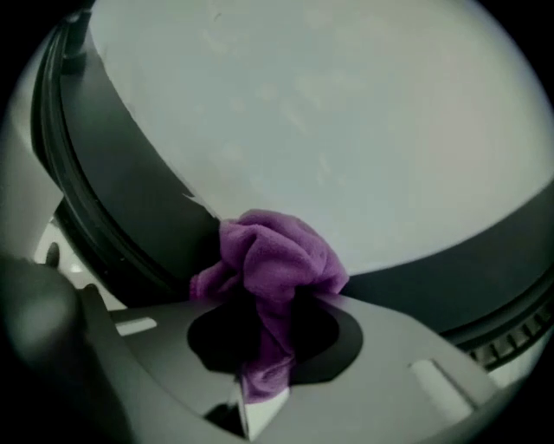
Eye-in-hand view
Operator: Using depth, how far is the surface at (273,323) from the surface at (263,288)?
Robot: Best guess: 3.2 cm.
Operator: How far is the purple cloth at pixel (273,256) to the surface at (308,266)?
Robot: Around 2.4 cm, point to point.
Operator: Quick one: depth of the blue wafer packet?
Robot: There isn't a blue wafer packet in this view.
